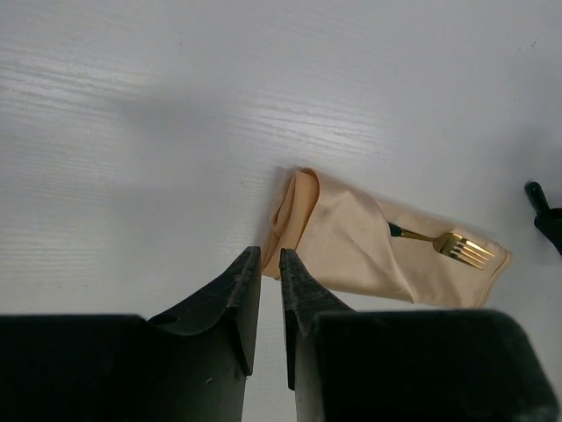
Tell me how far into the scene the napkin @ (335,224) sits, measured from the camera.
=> 26.6 centimeters.
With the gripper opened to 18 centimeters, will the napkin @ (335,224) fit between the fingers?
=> Yes.
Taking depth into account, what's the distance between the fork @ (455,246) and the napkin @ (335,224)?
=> 14.0 centimeters.
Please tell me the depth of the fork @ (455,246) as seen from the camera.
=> 32.6 centimeters.
